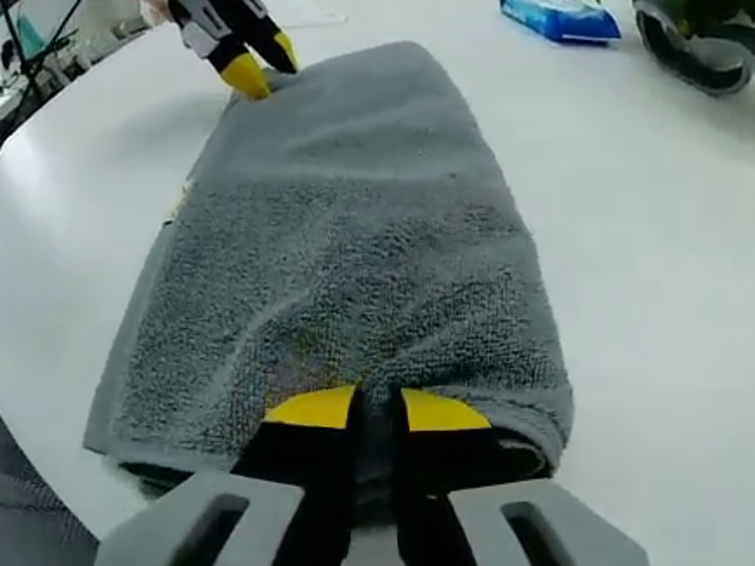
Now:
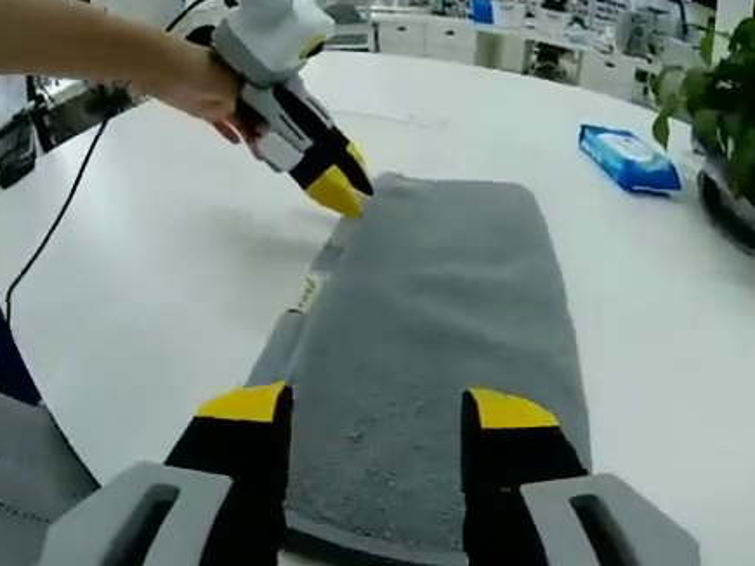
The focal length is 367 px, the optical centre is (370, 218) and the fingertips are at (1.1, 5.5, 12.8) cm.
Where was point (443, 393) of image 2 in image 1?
[320, 257]
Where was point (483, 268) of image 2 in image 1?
[374, 116]
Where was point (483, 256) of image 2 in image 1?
[375, 105]
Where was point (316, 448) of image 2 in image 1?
[187, 361]
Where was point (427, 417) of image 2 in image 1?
[301, 291]
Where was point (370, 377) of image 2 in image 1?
[244, 261]
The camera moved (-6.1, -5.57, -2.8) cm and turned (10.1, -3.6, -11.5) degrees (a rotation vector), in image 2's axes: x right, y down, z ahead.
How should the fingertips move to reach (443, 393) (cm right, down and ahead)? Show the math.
Same point in image 1: (320, 257)
Lens distortion: too large to triangulate
Depth by eye ≈ 19.4 cm
Right of the camera ≈ 4.3 cm
Down from the camera ≈ 10.2 cm
Offset = (right, down, depth) - fingertips = (4.3, 10.2, 19.4) - (1.1, 5.5, 12.8) = (3.2, 4.7, 6.6) cm
Would closing now pinch that exact spot? no
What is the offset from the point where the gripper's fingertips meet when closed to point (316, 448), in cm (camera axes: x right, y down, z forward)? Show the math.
Same point in image 1: (187, 361)
Lens distortion: too large to triangulate
Depth by eye ≈ 16.6 cm
Right of the camera ≈ -2.8 cm
Down from the camera ≈ 12.3 cm
Offset = (right, down, depth) - fingertips = (-2.8, 12.3, 16.6) - (1.1, 5.5, 12.8) = (-3.9, 6.8, 3.8) cm
Would closing now pinch that exact spot? no
